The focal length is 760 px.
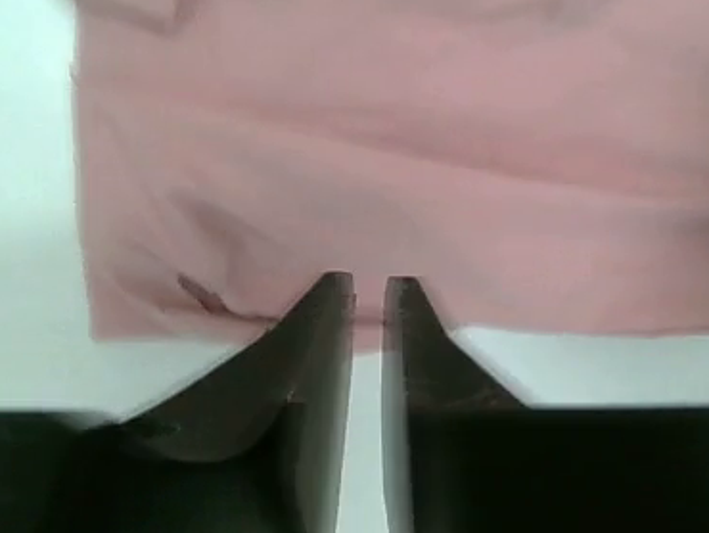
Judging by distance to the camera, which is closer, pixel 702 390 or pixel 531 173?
pixel 531 173

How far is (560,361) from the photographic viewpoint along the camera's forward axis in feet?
1.430

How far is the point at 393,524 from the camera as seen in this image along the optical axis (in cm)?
44.6

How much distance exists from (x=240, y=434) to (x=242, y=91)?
26.3cm

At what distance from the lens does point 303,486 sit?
9.5 centimetres

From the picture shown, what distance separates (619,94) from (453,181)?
91 mm

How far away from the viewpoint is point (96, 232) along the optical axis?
0.336 m

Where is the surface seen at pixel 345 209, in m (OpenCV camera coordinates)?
(-0.003, -0.025, 0.330)

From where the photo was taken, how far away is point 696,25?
0.340 meters

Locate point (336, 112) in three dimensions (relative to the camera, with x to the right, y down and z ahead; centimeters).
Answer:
(-0.8, -6.7, 32.2)

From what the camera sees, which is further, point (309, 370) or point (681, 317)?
point (681, 317)

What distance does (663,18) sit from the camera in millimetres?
338

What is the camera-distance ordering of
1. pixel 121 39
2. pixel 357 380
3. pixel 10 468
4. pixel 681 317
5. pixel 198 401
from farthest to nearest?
pixel 357 380 > pixel 681 317 > pixel 121 39 > pixel 198 401 > pixel 10 468

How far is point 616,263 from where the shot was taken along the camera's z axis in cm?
35.1

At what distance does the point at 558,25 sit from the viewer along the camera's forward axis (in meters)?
0.330

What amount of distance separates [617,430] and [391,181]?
296 mm

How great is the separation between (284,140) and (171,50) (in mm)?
61

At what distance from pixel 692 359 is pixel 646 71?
198 mm

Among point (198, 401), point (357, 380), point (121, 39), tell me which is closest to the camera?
point (198, 401)

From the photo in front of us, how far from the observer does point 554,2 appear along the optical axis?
1.067ft

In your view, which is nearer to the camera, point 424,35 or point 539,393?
point 424,35

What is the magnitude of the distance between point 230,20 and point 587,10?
6.32 inches

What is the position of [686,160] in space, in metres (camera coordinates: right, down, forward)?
(0.159, -0.051, 0.347)
